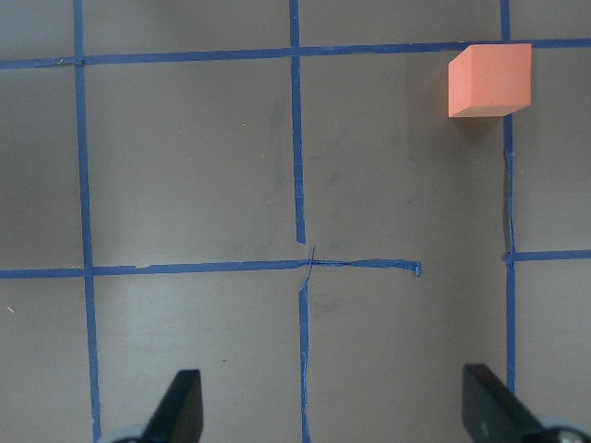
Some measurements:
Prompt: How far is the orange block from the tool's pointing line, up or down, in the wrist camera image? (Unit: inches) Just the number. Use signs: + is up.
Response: 7

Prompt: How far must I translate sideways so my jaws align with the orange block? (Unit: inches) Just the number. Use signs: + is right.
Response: 7

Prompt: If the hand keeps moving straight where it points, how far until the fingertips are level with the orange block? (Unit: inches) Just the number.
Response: 11

